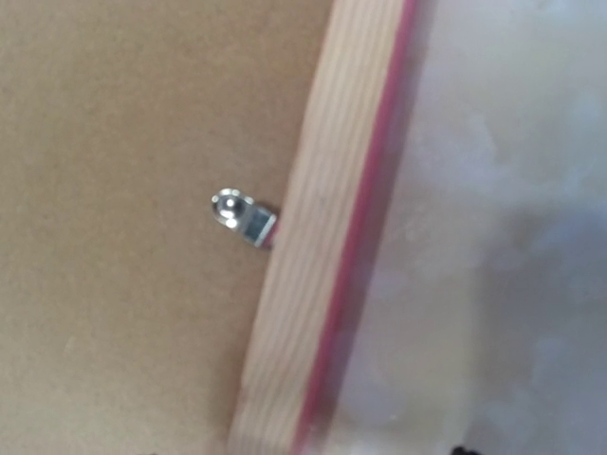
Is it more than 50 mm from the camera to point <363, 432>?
yes
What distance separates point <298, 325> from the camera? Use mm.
Point <298, 325> sits about 119 mm away.
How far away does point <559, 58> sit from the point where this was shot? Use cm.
Maybe 10.8 cm.
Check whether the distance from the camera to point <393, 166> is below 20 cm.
yes
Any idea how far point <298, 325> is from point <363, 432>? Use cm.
About 3.4 cm apart.
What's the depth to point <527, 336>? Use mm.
About 111 mm from the camera.
